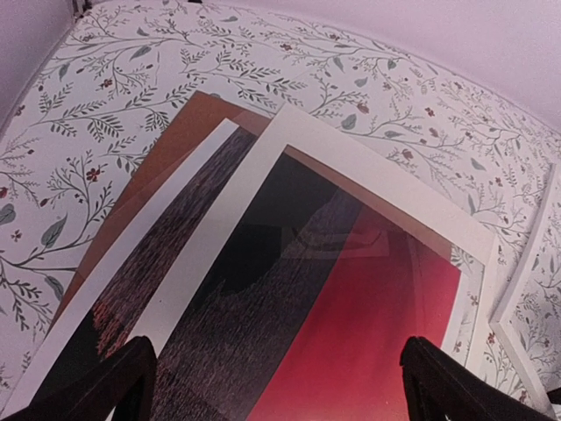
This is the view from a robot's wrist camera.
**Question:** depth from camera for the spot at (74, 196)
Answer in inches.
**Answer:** About 8.2 inches.

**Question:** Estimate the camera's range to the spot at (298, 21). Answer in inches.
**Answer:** About 15.1 inches.

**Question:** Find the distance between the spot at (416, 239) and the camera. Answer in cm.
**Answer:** About 26.5 centimetres.

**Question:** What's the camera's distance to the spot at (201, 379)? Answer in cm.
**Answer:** About 17.7 centimetres.

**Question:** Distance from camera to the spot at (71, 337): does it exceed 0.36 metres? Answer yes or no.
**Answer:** No.

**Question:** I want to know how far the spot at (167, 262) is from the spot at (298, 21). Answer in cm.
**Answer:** About 37.8 centimetres.

